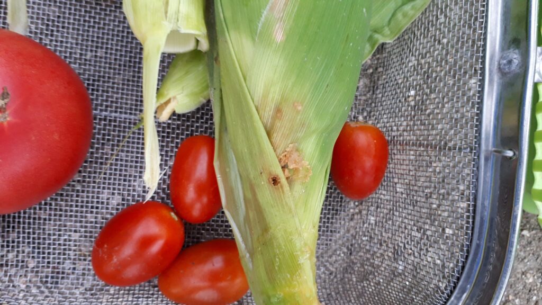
the oval cherry tomato seen at (137, 243) measured width (centimetres): 2.7
